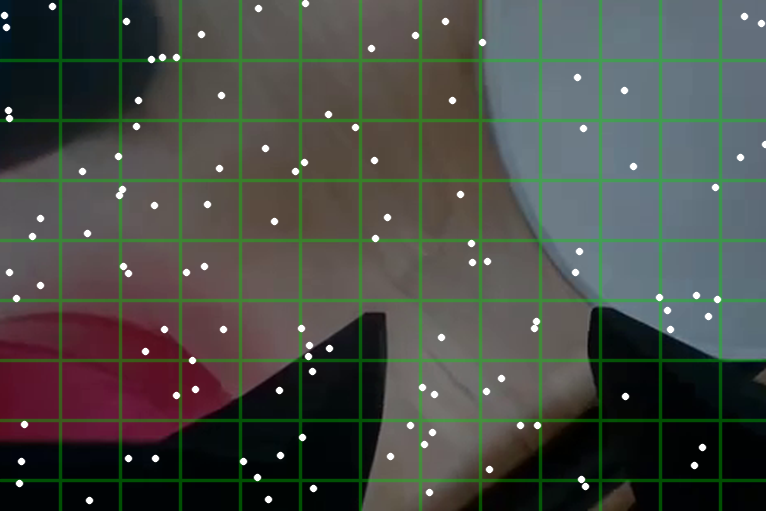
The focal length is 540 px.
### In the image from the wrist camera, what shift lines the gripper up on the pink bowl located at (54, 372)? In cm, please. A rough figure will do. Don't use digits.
left by thirteen centimetres, down by four centimetres

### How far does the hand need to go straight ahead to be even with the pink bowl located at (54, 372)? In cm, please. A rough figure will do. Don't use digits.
four centimetres

